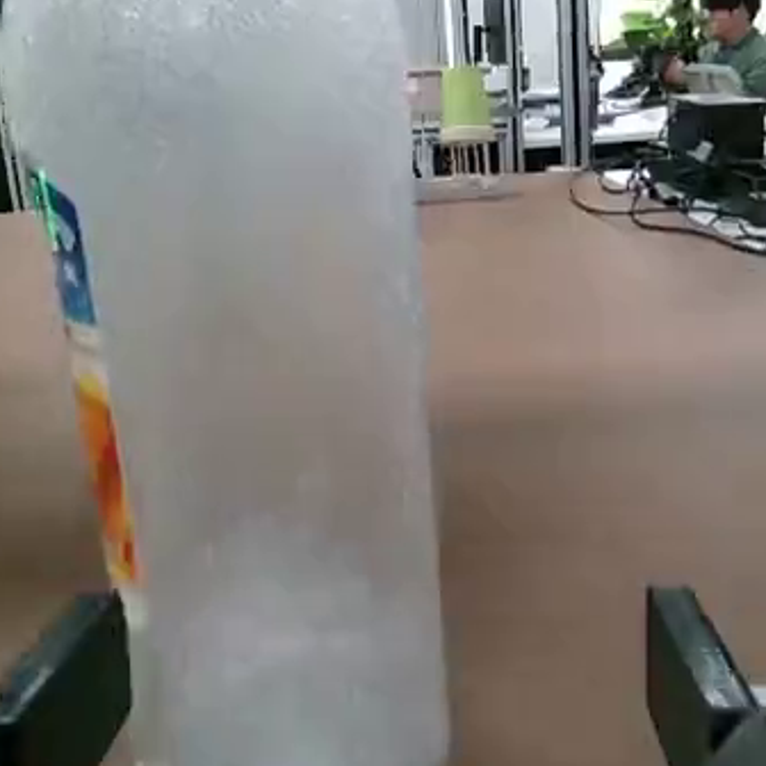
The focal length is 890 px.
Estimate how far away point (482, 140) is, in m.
1.19
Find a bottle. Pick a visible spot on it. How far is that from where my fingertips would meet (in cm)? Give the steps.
Where the fingertips would meet: at (394, 600), depth ≈ 15.6 cm
Bottle: at (204, 58), depth ≈ 16.1 cm
Ahead = object depth - fingertip depth = 16.1 - 15.6 = 0.5 cm
Right of the fingertips ≈ -3.5 cm
Down from the fingertips ≈ -9.7 cm
Distance = √(ahead² + right² + down²) = √(0.5² + (-3.5)² + (-9.7)²) = 10.3 cm
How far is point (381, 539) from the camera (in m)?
0.20
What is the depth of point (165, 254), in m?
0.17
